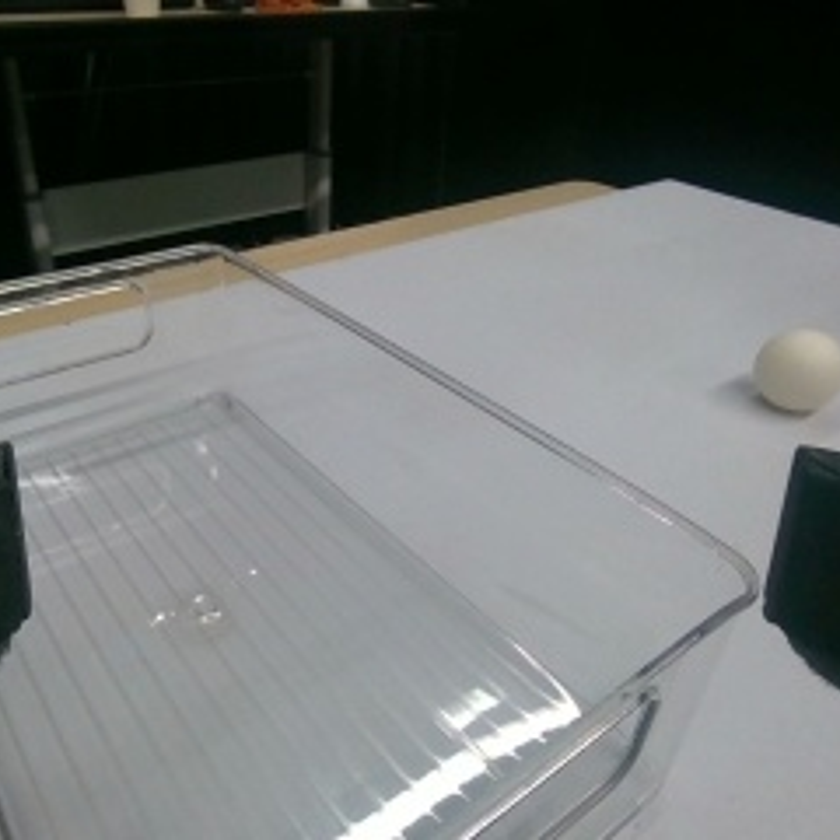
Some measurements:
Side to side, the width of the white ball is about 42 millimetres.
